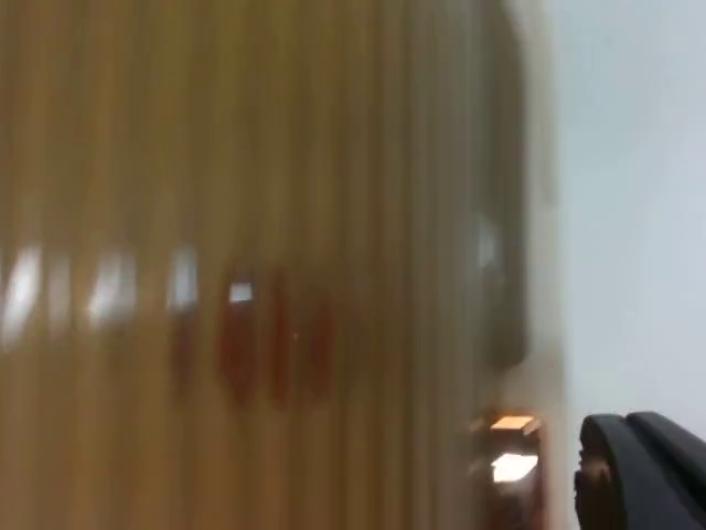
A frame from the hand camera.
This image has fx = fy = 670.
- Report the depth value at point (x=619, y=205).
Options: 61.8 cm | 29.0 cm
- 29.0 cm
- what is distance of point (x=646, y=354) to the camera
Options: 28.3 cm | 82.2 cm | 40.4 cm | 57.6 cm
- 28.3 cm
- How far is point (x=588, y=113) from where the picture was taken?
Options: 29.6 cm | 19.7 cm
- 29.6 cm
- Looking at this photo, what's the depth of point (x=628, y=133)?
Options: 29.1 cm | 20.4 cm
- 29.1 cm
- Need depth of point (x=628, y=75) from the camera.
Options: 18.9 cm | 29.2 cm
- 29.2 cm
